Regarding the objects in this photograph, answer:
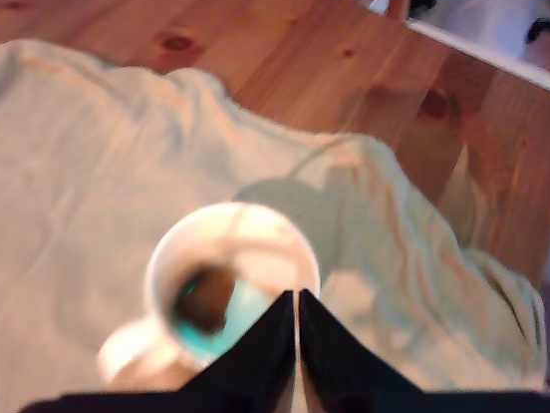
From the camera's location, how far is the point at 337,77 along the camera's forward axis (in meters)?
0.395

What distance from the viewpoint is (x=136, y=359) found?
21.0cm

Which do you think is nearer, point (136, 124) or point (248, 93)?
point (136, 124)

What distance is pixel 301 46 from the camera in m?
0.408

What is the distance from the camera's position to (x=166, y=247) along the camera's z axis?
216 millimetres

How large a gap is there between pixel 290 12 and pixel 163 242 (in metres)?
0.302

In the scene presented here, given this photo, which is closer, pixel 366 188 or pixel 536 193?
pixel 366 188

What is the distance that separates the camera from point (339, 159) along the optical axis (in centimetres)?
33.1

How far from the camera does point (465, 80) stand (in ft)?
1.367

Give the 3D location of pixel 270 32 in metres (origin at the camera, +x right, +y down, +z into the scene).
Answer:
(-0.004, -0.159, 0.411)

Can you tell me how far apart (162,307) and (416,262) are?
17.3 cm

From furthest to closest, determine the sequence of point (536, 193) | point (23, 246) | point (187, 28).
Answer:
1. point (187, 28)
2. point (536, 193)
3. point (23, 246)

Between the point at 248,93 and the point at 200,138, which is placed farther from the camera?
the point at 248,93

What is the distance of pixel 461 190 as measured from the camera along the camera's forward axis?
1.156 ft

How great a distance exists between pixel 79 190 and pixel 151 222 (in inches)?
2.13

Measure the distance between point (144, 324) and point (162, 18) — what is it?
297 mm

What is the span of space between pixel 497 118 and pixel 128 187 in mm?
317

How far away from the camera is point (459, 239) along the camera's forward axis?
1.082 ft

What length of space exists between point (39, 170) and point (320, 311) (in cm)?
26.4

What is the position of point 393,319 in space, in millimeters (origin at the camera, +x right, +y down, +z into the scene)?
(76, 73, 289)

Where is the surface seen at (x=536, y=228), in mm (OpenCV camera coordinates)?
(199, 17, 344)

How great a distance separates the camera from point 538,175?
1.217ft

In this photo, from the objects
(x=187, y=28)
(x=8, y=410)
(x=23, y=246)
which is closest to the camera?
(x=8, y=410)
